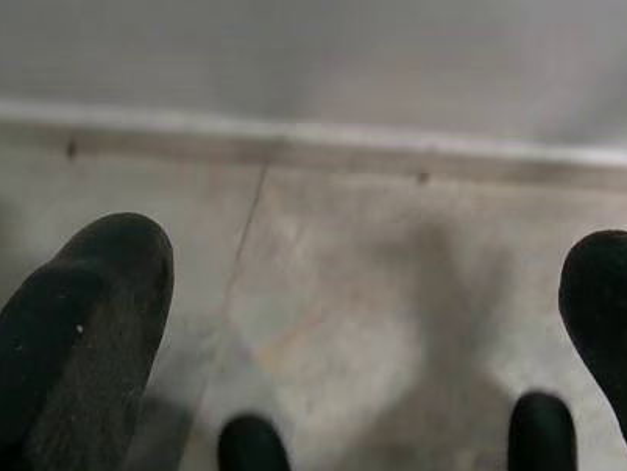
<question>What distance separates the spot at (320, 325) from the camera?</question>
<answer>68.8 cm.</answer>
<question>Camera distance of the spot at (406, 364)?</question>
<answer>68.5 cm.</answer>
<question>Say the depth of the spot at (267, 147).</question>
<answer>64.4 cm.</answer>
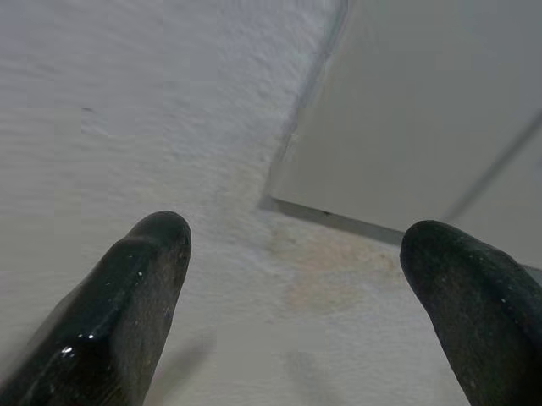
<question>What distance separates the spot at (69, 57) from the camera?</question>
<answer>9.8 cm.</answer>
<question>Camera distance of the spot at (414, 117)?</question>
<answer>11.5 cm.</answer>
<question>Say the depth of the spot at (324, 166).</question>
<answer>12.3 cm.</answer>
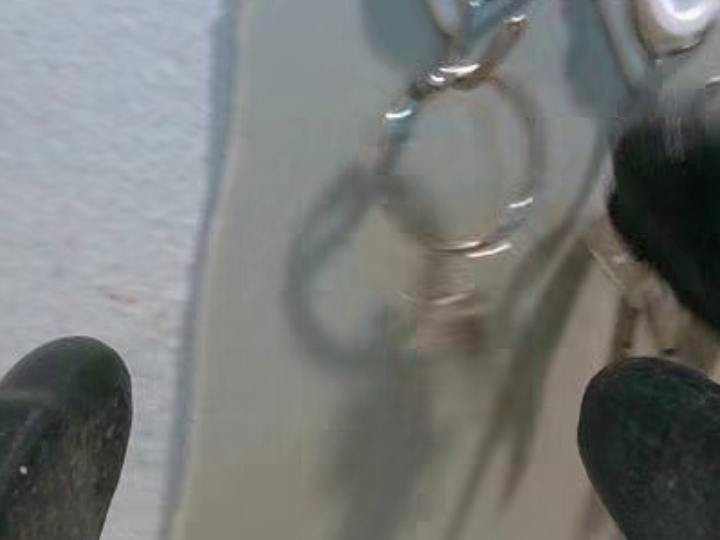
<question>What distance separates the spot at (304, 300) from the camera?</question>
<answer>17.2 cm.</answer>
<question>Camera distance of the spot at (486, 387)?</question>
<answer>20.4 cm.</answer>
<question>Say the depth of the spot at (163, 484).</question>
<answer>16.8 cm.</answer>
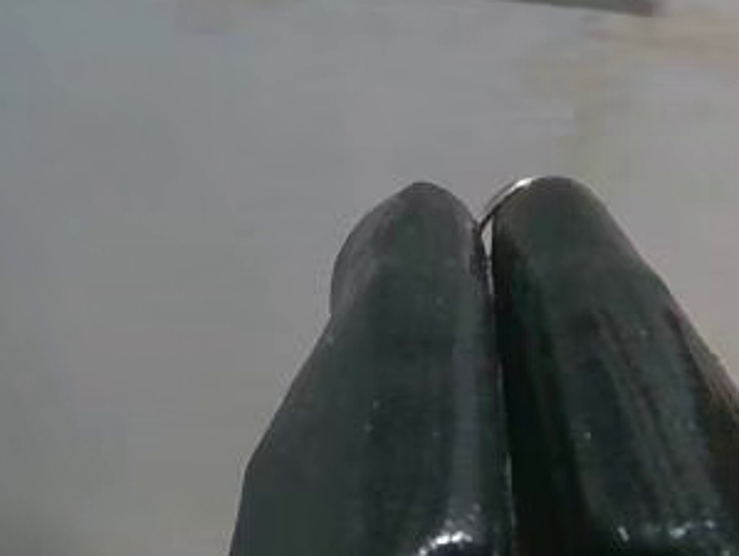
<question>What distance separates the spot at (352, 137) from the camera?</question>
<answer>58.1 cm.</answer>
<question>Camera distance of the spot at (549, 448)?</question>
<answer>6.6 cm.</answer>
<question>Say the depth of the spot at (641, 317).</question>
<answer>7.1 cm.</answer>
